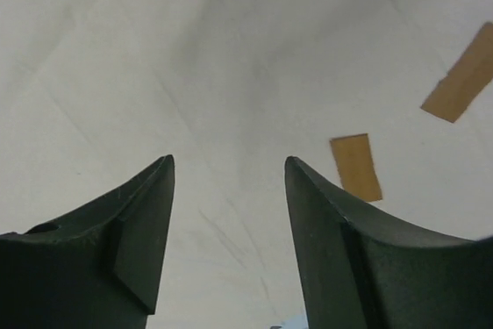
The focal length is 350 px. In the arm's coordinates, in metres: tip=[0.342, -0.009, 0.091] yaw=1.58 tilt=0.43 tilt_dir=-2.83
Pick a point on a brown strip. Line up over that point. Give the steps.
Brown strip: pixel (482, 61)
Spot straight below the gripper: (246, 97)
Offset right in the image ~ 0.130 m
Offset up in the image ~ 0.029 m
Image right, in the arm's axes = (cos(yaw), sin(yaw)) = (cos(1.58), sin(1.58)) = (-0.009, 1.000)
Image up, in the arm's axes = (-sin(yaw), cos(yaw)) = (-1.000, -0.009)
Move = offset right * image right + offset up * image up = 0.130 * (-0.009, 1.000) + 0.029 * (-1.000, -0.009) = (-0.030, 0.130) m
New position = tip + move = (0.342, -0.009) + (-0.030, 0.130) = (0.312, 0.121) m
Distance to move = sqrt((-0.030)**2 + 0.130**2) = 0.133 m
Lined up to begin with (within 0.02 m)? 0.133 >= 0.02, so no
